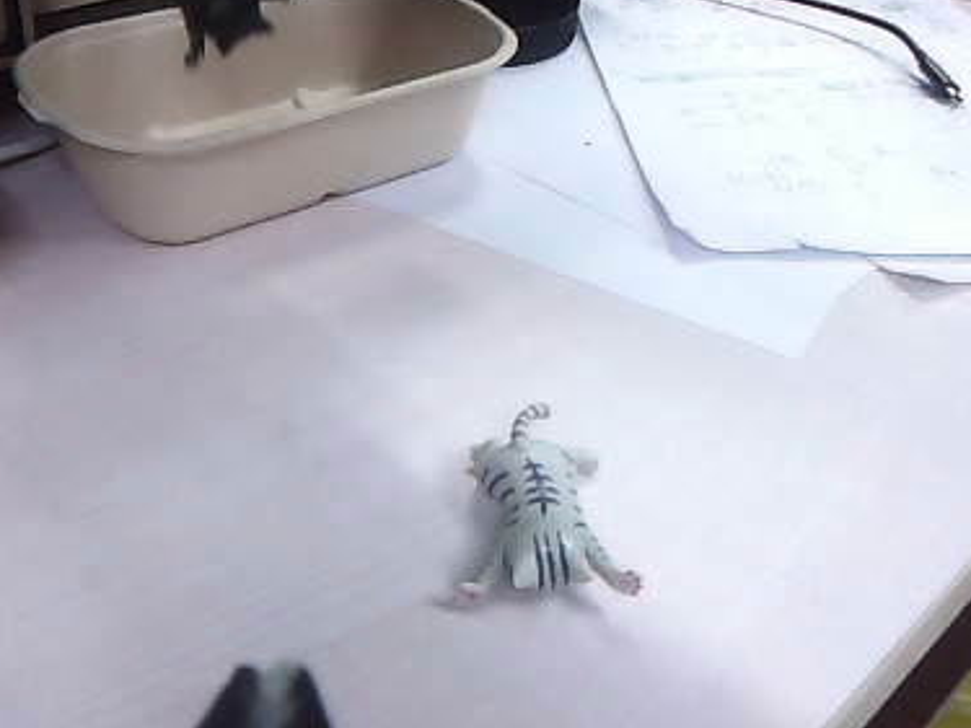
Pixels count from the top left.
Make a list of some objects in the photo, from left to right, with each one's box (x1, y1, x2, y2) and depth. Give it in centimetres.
white paper sheet: [355, 41, 870, 358], 47.0 cm
grey animal toy: [458, 404, 642, 604], 28.1 cm

